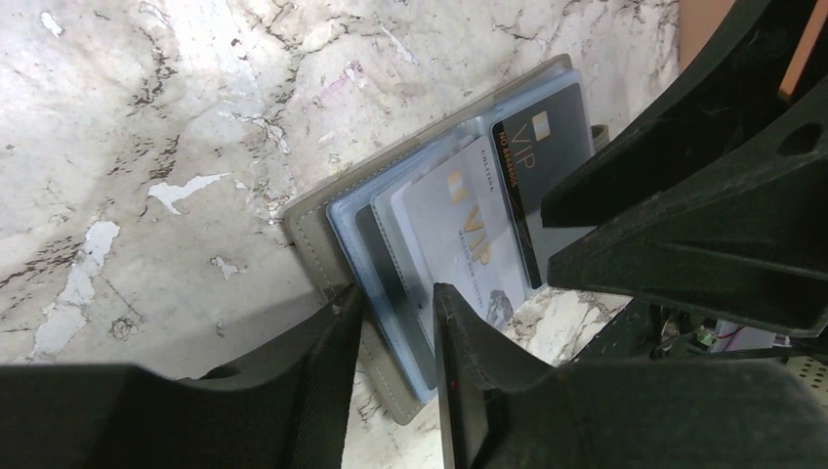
The left/right gap between the gripper fingers and the pale VIP card at column 455, row 205 measures 2.2 centimeters right.
The forward offset of the dark grey VIP card at column 542, row 136 from the gripper's fingertips along the gripper's pointing direction is 7.5 centimeters.
The left-right offset of the dark grey VIP card at column 542, row 136 with respect to the end effector is 6.4 centimeters right.
